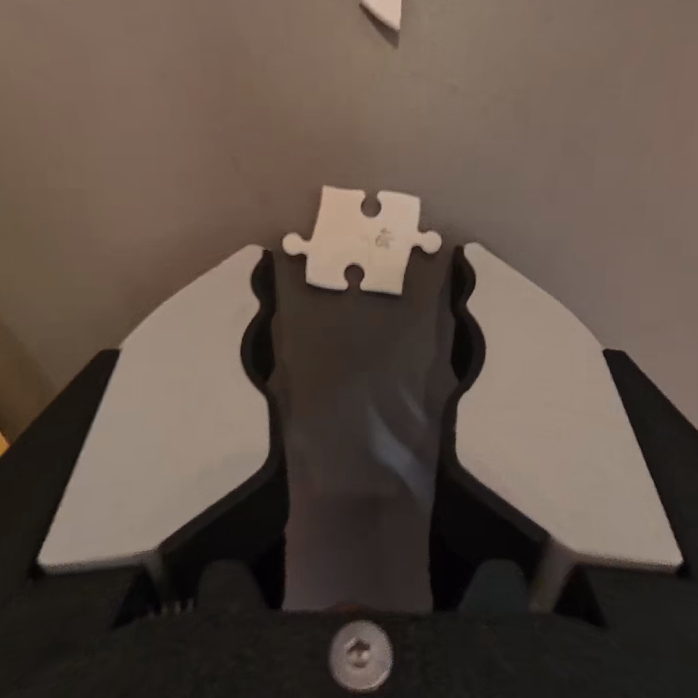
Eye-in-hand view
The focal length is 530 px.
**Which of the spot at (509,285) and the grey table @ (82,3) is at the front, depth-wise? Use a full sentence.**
Of the spot at (509,285) and the grey table @ (82,3), the shallower in depth is the spot at (509,285).

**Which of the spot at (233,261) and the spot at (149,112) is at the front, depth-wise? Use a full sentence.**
Of the spot at (233,261) and the spot at (149,112), the shallower in depth is the spot at (233,261).

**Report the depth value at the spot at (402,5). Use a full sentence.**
The photo places the spot at (402,5) at a depth of 13.2 cm.

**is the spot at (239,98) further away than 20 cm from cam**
No.

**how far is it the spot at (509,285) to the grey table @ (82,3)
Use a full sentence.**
A string stretched from the spot at (509,285) to the grey table @ (82,3) would measure 13.6 cm.

